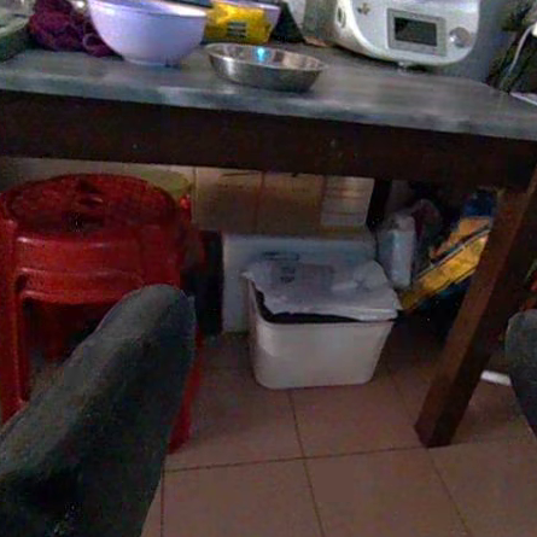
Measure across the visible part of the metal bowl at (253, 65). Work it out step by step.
True span ≈ 13.1 cm
Endpoints: (210, 59), (317, 75)
Span in pixels = √((317 - 210)² + (75 - 59)²) = 108 px
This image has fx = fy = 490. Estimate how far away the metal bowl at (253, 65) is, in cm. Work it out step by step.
Distance = focal length × true span / span in pixels = 490 × 13.1 / 108 = 59.4 cm
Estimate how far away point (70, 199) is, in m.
0.83
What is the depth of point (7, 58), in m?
0.53
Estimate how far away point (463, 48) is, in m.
0.98
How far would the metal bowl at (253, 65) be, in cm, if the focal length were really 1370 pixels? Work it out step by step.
Distance = focal length × true span / span in pixels = 1370 × 13.1 / 108 = 166.2 cm
